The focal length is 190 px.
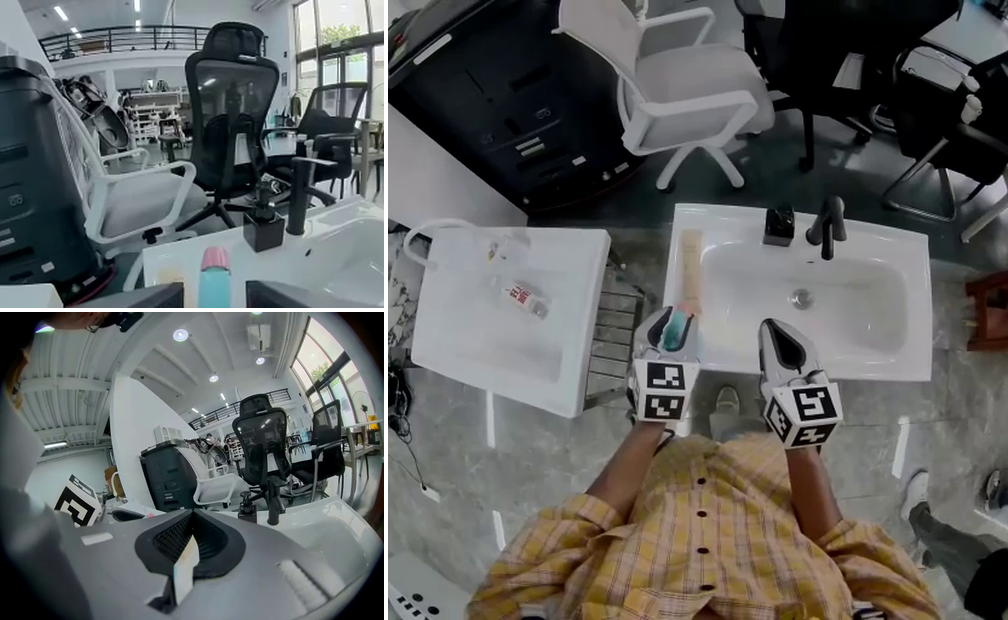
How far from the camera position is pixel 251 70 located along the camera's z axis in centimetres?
83.9

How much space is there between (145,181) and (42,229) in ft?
1.45

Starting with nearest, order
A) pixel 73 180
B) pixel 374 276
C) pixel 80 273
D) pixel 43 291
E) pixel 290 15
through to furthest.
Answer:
pixel 43 291
pixel 374 276
pixel 80 273
pixel 73 180
pixel 290 15

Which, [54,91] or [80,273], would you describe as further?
[80,273]

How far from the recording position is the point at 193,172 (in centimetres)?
64.7

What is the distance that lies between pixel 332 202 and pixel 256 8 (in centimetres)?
667.9

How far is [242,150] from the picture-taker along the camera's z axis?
93.6 centimetres

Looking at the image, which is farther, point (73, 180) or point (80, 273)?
point (73, 180)

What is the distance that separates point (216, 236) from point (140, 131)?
532.5 cm

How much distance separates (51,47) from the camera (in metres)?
4.81

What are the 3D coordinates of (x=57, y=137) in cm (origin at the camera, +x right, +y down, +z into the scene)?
(-57.7, -8.2, 76.6)

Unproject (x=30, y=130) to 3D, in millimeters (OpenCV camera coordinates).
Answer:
(-562, -98, 588)

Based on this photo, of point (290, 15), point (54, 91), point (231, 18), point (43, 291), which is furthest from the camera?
point (231, 18)

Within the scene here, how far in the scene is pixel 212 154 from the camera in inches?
37.55

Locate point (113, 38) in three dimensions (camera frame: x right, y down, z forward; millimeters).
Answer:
(-2258, -3330, 5122)

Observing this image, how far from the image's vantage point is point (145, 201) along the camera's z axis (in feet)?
2.18

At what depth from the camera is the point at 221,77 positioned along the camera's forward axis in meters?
0.82

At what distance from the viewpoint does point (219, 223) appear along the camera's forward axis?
1.19 meters

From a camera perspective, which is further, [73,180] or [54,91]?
[73,180]

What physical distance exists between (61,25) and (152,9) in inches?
105.33

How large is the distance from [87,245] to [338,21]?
5873 mm

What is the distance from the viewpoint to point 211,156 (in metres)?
0.95

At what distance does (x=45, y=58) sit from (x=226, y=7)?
190.46 inches
